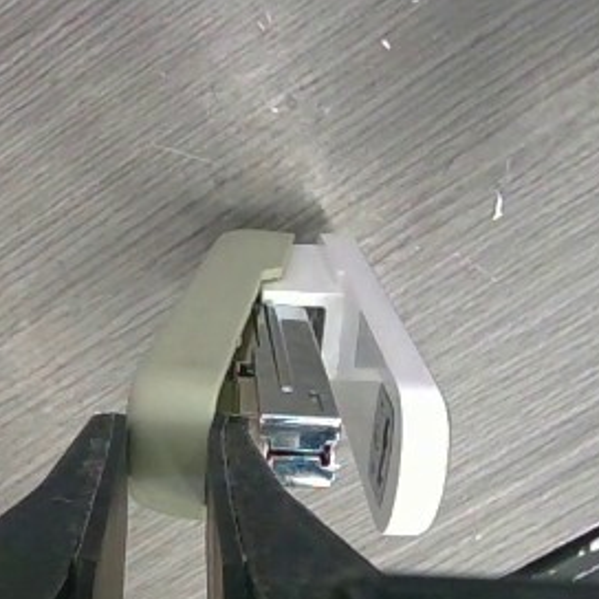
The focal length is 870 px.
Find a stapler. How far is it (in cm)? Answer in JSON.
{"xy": [287, 338], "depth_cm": 17.8}
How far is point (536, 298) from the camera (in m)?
0.26
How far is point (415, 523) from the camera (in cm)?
14.5
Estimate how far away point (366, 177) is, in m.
0.25
